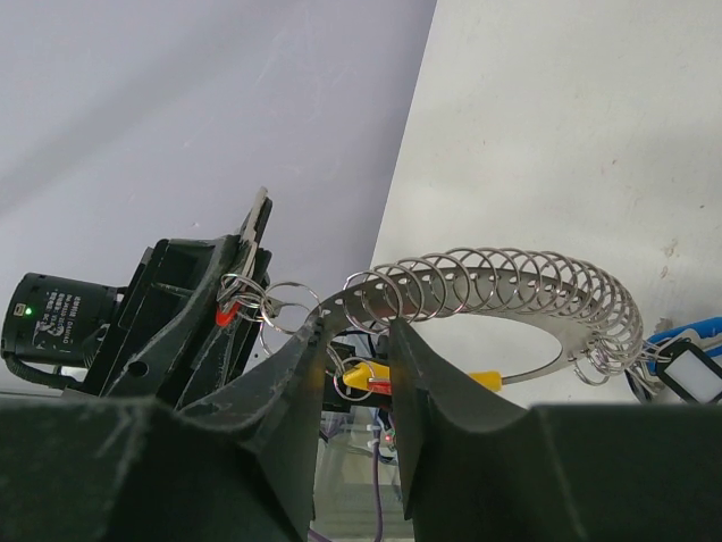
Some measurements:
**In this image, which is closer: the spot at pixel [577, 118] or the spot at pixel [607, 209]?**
spot at pixel [607, 209]

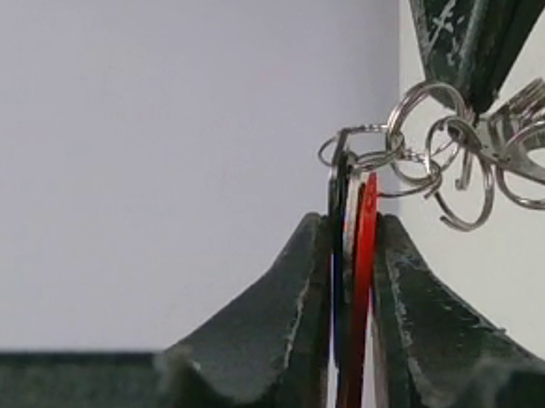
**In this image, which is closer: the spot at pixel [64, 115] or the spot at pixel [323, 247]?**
spot at pixel [323, 247]

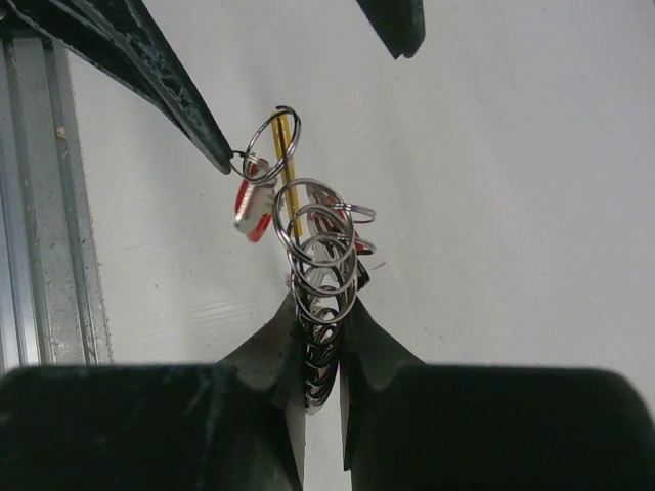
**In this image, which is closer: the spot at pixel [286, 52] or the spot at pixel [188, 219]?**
spot at pixel [188, 219]

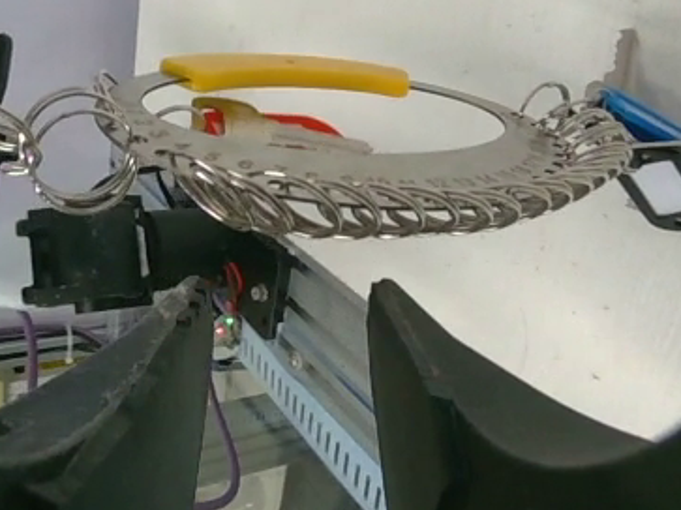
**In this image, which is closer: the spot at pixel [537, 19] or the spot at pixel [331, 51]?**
spot at pixel [537, 19]

